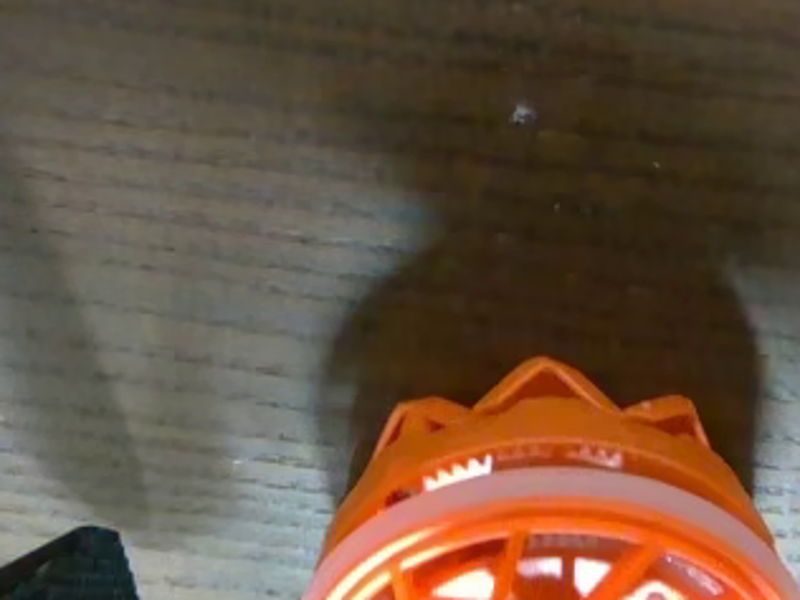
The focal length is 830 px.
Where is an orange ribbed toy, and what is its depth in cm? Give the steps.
Pixel: (553, 598)
Edges: (325, 549), (773, 549)
Apparent span = 773 − 325 = 448 px
Real span ≈ 4.3 cm
Depth = focal length × real span ÷ apparent span = 830 × 4.3 ÷ 448 = 8.0 cm
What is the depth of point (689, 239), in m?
0.085
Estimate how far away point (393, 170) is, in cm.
8.2
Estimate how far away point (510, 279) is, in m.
0.087
